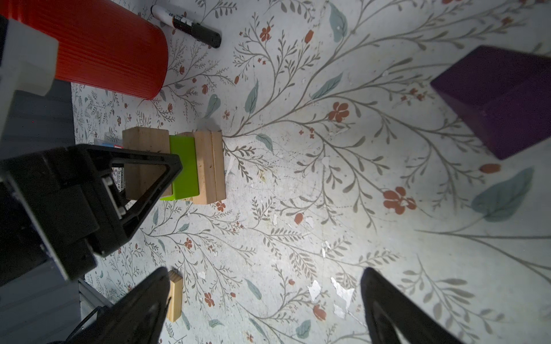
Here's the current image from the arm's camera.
Q: distance between the surface at (444, 230) and the surface at (233, 308), in mm? Use a full sentence. The estimated distance from the surface at (233, 308) to the surface at (444, 230) is 224 millimetres.
Guess how far the surface at (303, 264) is from the lens. Report lengths in mm. Use a full sentence. Seen from the camera, the surface at (303, 264) lies at a depth of 180 millimetres.
Find which of the surface at (338, 178) and the surface at (233, 308) lies farther from the camera. Use a full sentence. Of the surface at (338, 178) and the surface at (233, 308), the one farther from the camera is the surface at (233, 308).
How far into the scene is the surface at (444, 230), counting from the camera, in mm? Use a full sentence. The depth at the surface at (444, 230) is 125 millimetres.
